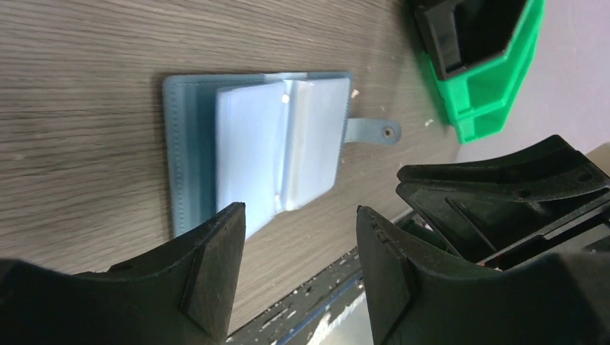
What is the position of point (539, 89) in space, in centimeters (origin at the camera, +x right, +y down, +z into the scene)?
(45.7, -16.6, 60.0)

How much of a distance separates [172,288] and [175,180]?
0.097m

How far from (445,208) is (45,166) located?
0.753ft

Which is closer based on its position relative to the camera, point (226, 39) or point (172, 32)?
point (172, 32)

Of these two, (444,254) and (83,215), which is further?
(83,215)

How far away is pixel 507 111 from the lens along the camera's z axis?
1.693 ft

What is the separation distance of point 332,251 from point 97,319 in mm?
312

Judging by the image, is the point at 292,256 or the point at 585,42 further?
the point at 585,42

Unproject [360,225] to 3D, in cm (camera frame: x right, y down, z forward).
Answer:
(2.5, 2.3, 13.9)

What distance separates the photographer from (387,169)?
1.279 feet

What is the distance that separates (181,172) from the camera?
0.155 meters

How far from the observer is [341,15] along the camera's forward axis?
0.718 ft

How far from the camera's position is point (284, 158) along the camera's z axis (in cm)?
21.1

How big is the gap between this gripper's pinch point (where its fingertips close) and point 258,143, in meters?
0.052

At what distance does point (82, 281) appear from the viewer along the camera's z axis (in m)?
0.043

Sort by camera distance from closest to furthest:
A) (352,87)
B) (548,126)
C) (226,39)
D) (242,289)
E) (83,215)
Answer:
1. (83,215)
2. (226,39)
3. (242,289)
4. (352,87)
5. (548,126)

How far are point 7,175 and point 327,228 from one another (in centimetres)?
25.0

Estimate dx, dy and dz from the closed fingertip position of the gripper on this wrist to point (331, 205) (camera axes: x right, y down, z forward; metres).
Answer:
(0.029, 0.012, 0.157)

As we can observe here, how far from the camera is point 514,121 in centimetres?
63.7

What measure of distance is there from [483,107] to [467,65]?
13.6 centimetres

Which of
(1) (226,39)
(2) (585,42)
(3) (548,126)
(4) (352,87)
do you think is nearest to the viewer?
(1) (226,39)

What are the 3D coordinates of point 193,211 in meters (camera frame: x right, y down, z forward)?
(-0.060, 0.020, 0.168)

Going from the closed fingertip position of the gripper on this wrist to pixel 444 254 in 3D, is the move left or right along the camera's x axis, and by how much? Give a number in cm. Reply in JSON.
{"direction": "right", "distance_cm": 4.0}

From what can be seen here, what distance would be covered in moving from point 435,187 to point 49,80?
0.721ft

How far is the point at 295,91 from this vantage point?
19.6cm

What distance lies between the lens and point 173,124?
0.469 ft

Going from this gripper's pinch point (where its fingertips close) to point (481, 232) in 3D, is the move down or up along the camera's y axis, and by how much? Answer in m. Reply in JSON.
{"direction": "down", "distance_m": 0.023}
